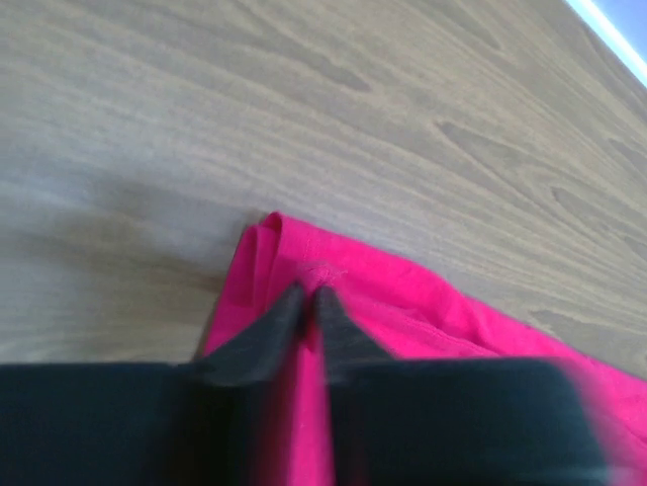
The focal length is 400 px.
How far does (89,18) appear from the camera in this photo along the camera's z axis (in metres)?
0.152

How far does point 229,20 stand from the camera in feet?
0.581

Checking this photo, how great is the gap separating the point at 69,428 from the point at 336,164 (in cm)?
17.9

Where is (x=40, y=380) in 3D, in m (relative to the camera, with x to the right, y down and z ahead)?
(-0.028, 0.013, 0.038)

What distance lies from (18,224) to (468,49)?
257mm

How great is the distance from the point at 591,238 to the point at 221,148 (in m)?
0.306

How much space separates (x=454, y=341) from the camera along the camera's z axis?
0.237 meters

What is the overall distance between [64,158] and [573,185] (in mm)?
336

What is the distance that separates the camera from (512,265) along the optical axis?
0.276 metres

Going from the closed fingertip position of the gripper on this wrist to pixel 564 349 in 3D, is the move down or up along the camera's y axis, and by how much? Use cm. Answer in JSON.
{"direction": "down", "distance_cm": 6.1}

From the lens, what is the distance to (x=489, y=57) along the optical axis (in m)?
0.259

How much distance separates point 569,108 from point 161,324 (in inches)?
12.74

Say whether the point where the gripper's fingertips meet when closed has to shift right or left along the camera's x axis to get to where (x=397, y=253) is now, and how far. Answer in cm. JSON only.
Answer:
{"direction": "right", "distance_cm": 4.7}

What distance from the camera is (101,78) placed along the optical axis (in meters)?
0.154

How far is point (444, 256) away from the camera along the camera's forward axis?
0.803 feet

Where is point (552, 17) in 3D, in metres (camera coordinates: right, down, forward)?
(0.167, -0.170, 0.289)

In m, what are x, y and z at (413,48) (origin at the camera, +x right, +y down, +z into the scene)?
(0.051, -0.116, 0.228)

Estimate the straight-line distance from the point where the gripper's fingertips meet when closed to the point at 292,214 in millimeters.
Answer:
58

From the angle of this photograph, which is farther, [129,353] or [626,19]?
[626,19]

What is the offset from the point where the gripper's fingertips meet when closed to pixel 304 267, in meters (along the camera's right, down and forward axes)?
(-0.004, -0.007, 0.039)

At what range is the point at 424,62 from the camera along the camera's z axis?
232mm

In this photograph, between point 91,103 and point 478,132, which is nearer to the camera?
point 91,103

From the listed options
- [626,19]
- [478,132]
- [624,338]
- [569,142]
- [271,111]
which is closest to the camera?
[271,111]

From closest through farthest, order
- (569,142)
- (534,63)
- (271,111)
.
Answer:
(271,111), (534,63), (569,142)

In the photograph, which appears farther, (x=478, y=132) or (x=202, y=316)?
(x=478, y=132)

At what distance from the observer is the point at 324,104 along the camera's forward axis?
201 millimetres

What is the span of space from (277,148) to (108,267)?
0.091 m
